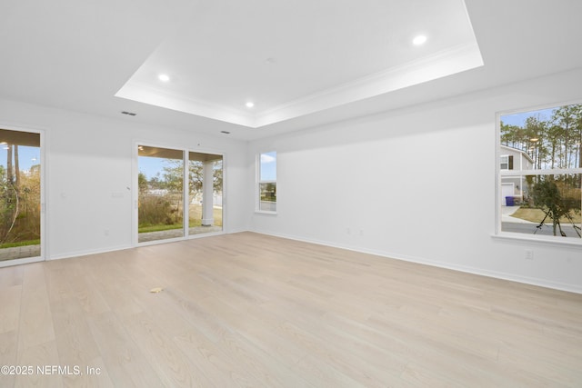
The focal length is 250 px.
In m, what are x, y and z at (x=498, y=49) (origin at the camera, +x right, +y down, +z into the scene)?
(2.09, -1.45, 2.55)

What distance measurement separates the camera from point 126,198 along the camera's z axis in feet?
16.8

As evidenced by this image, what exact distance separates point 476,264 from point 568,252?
945mm

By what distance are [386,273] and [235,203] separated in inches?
179

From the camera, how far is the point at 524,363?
175cm

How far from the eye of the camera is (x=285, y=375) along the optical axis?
5.35 feet

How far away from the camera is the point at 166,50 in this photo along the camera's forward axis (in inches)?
120

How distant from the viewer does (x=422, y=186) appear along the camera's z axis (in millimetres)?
4098

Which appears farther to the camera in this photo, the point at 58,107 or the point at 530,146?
the point at 58,107

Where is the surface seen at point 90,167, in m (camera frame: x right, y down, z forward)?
(-3.69, -0.49, 4.68)

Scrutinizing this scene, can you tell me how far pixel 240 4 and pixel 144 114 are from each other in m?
3.22

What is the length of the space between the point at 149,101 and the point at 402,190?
14.5 ft

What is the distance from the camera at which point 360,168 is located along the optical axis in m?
4.86

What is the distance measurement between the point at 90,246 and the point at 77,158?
5.28 feet

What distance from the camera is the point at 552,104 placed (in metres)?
3.13

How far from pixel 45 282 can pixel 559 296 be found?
616 centimetres

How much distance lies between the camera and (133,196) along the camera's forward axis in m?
5.18

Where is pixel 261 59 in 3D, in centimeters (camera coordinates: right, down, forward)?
(-38, -174, 329)

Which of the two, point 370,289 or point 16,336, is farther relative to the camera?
point 370,289

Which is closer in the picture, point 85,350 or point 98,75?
point 85,350

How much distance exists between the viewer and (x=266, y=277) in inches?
135

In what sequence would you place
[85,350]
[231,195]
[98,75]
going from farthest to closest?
[231,195] → [98,75] → [85,350]

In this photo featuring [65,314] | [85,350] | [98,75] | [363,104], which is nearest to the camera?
[85,350]
